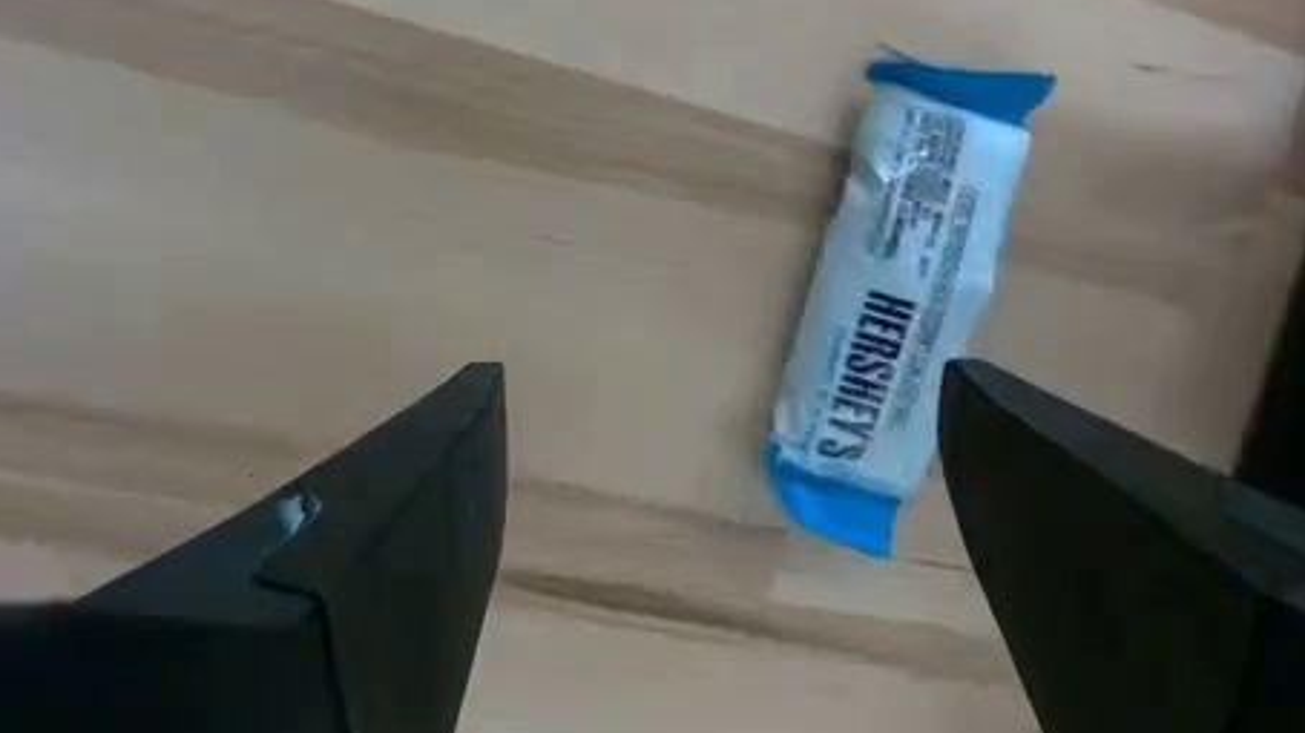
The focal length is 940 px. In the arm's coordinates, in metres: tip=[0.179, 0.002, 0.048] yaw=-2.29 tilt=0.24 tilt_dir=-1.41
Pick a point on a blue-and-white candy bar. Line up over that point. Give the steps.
Blue-and-white candy bar: at (904, 303)
Where the gripper would land: (667, 291)
Error right in the image ~ 0.040 m
Error up in the image ~ -0.001 m
Image right, in the arm's axes = (cos(yaw), sin(yaw)) = (cos(-2.29), sin(-2.29)) = (-0.659, -0.752)
Image up, in the arm's axes = (-sin(yaw), cos(yaw)) = (0.752, -0.659)
Move = error right * image right + error up * image up = 0.040 * (-0.659, -0.752) + (-0.001) * (0.752, -0.659) = (-0.027, -0.029) m
Goal = tip + move = (0.179, 0.002) + (-0.027, -0.029) = (0.152, -0.027) m
Length of the move = sqrt((-0.027)**2 + (-0.029)**2) = 0.040 m
Lined up before moving (within 0.02 m)? 0.040 >= 0.02, so no
